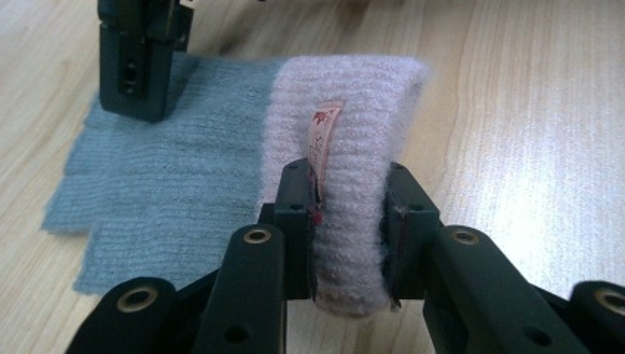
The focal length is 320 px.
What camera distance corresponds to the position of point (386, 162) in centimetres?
9.4

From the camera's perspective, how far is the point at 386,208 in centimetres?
8.8

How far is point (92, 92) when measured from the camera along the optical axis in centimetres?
18.6

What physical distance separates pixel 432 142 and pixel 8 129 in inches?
9.29

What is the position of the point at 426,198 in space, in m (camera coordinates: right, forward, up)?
(0.029, 0.081, -0.005)

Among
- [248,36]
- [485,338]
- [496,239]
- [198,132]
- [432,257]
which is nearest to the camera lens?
[485,338]

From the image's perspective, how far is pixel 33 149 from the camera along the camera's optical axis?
0.576 feet

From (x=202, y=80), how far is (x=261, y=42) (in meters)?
0.043

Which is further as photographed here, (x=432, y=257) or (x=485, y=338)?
(x=432, y=257)

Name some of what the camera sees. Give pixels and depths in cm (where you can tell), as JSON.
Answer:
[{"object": "small label", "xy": [322, 136], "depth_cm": 10.2}, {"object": "pale pink cuff", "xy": [347, 103]}]

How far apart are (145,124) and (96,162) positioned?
0.092 ft

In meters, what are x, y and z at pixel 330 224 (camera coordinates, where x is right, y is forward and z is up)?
(0.005, 0.093, -0.014)

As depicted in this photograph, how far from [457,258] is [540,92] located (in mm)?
107

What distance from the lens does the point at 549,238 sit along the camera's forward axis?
10.9 centimetres

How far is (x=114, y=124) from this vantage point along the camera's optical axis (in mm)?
160

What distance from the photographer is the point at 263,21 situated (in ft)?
0.601

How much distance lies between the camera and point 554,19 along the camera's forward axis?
145 mm

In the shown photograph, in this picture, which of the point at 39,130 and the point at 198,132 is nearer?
the point at 198,132
